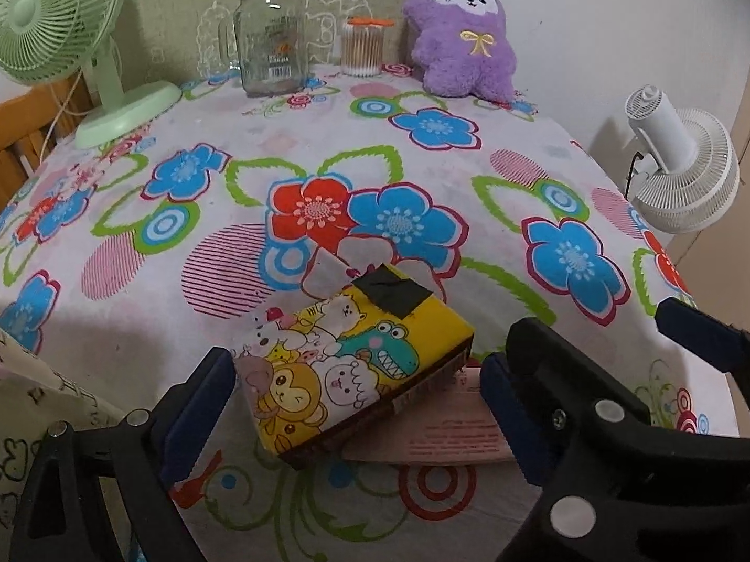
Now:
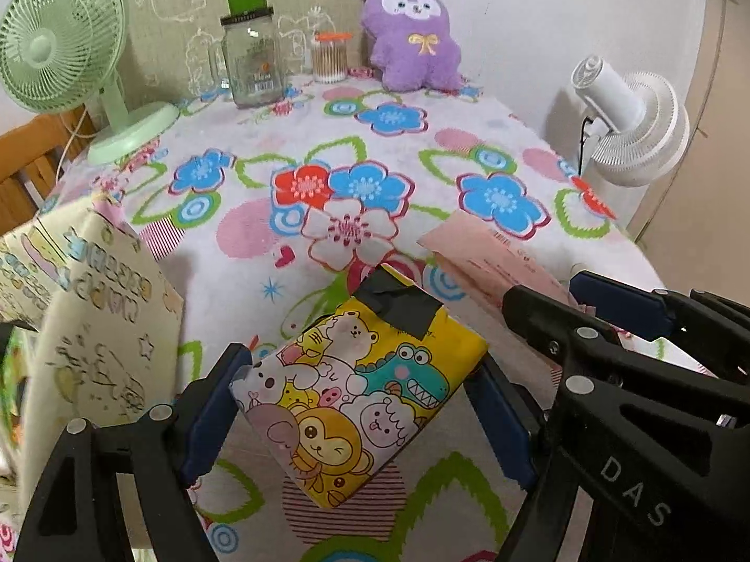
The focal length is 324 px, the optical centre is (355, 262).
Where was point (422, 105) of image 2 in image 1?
[471, 116]
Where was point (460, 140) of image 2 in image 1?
[521, 168]
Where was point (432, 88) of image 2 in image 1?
[481, 97]
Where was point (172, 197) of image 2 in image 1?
[143, 203]
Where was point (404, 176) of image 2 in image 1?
[453, 212]
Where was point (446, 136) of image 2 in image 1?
[503, 160]
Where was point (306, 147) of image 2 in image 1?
[322, 153]
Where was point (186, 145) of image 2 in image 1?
[177, 135]
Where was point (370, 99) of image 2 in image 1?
[408, 101]
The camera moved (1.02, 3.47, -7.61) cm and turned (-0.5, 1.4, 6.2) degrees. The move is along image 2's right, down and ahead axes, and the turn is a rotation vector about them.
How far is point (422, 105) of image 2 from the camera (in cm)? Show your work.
In image 1: (471, 116)
Lens distortion: too large to triangulate
Depth ≈ 37.0 cm
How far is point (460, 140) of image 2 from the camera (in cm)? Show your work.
In image 1: (521, 168)
Lens distortion: too large to triangulate
Depth ≈ 30.9 cm
